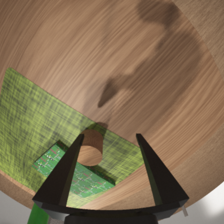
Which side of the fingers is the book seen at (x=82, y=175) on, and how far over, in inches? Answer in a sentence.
Measured sideways from the fingers, the position of the book seen at (x=82, y=175) is 2.8 inches to the left.
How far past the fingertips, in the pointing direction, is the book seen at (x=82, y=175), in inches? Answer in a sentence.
The axial distance from the jaws to the book seen at (x=82, y=175) is 2.0 inches.
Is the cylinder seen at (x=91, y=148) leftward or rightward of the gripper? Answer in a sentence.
With the gripper as reference, the cylinder seen at (x=91, y=148) sits to the left.
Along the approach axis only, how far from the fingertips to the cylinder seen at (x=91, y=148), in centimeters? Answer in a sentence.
Projected onto the approach axis, the distance from the fingertips to the cylinder seen at (x=91, y=148) comes to 1.1 centimeters.
